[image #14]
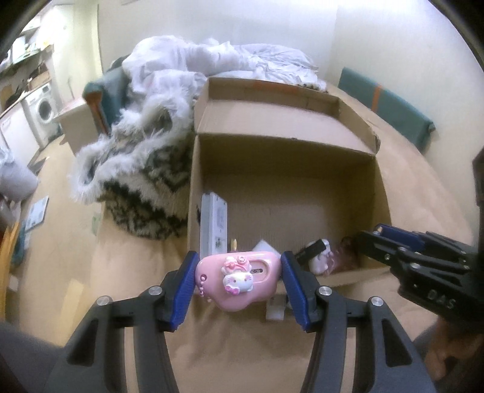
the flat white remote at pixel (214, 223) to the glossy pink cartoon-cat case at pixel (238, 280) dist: 154 millimeters
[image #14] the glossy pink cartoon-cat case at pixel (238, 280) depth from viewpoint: 94 millimeters
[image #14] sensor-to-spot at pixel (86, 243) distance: 748 millimeters
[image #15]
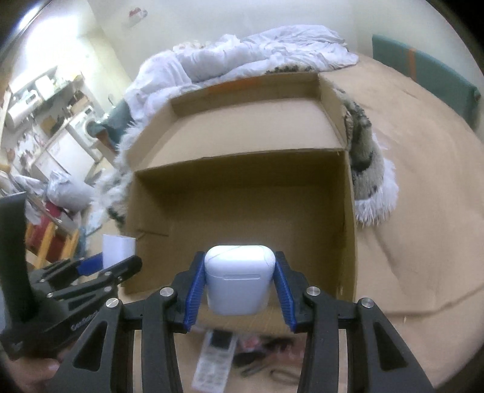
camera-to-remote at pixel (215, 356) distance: 204 millimeters
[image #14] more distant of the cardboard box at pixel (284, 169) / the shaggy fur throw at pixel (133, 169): The cardboard box
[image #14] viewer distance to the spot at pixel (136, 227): 273 millimeters
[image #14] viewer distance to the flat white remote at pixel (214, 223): 244 millimeters
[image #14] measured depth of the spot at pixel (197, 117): 219 millimeters
